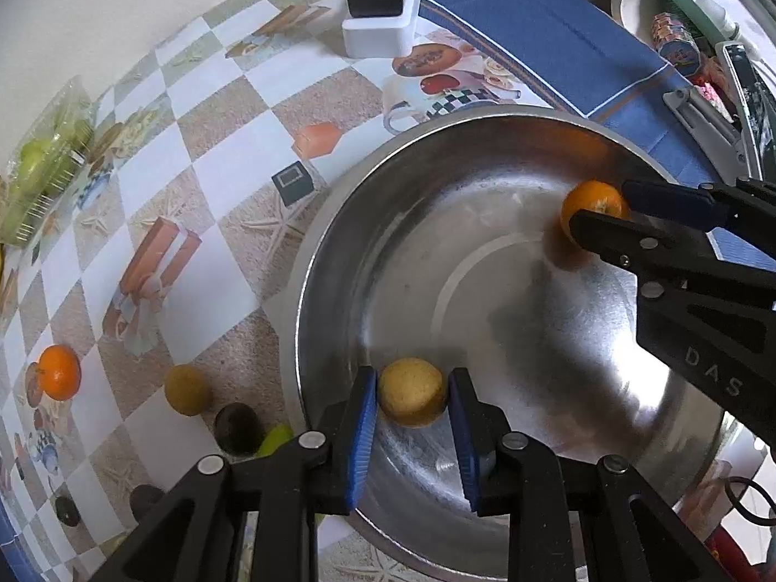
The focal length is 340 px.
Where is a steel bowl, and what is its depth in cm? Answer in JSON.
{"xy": [437, 254], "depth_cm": 16.7}
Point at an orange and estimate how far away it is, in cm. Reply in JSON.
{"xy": [596, 196], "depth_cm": 14.4}
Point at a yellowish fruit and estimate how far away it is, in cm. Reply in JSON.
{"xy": [410, 382], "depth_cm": 10.9}
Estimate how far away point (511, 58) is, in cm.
20.7
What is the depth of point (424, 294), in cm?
16.2
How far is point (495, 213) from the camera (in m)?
0.17
